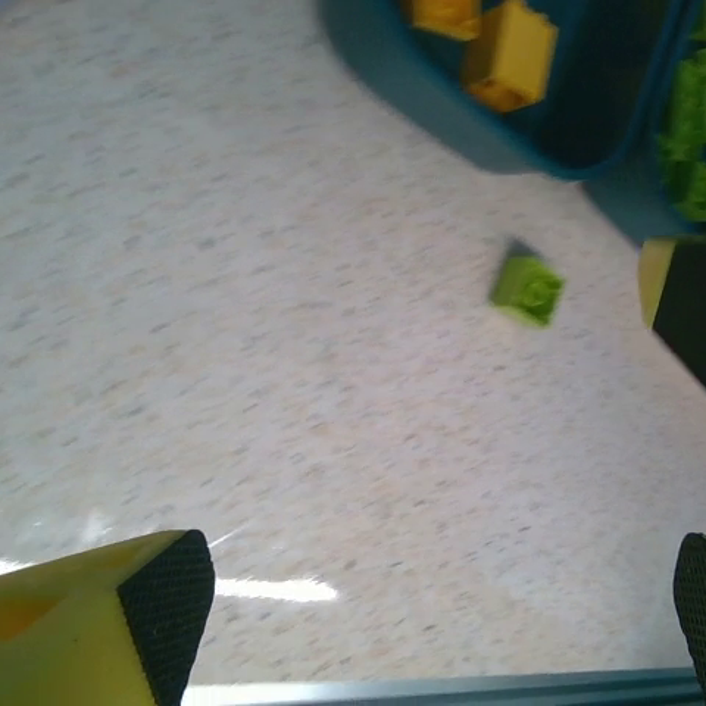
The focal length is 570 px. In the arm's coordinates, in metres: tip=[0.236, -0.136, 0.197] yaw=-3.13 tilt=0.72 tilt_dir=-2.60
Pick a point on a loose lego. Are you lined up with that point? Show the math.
Loose lego: at (527, 287)
Where the gripper would land if it went straight down: (182, 388)
Error right in the image ≈ 0.178 m
Error up in the image ≈ 0.040 m
Image right, in the arm's axes = (cos(yaw), sin(yaw)) = (cos(-3.13), sin(-3.13)) = (-1.000, -0.012)
Image up, in the arm's axes = (-sin(yaw), cos(yaw)) = (0.012, -1.000)
Move = error right × image right + error up × image up = 0.178 × (-1.000, -0.012) + 0.040 × (0.012, -1.000) = (-0.178, -0.042) m
Target = tip + move = (0.236, -0.136) + (-0.178, -0.042) = (0.058, -0.178) m
Length of the move = √((-0.178)² + (-0.042)²) = 0.183 m
Lined up (within 0.02 m)? 0.183 ≥ 0.02, so no
